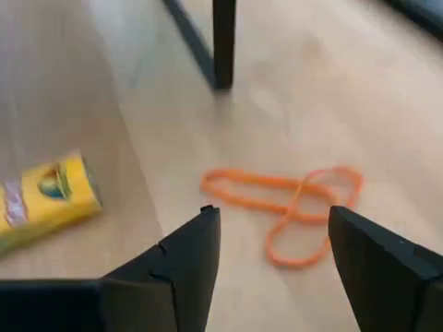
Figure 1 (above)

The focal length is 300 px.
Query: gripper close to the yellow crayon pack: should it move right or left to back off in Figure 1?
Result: Right
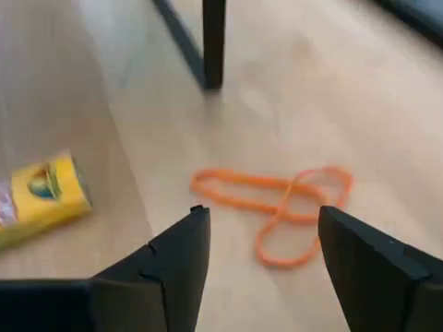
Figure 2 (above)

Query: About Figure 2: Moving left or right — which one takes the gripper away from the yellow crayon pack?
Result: Right
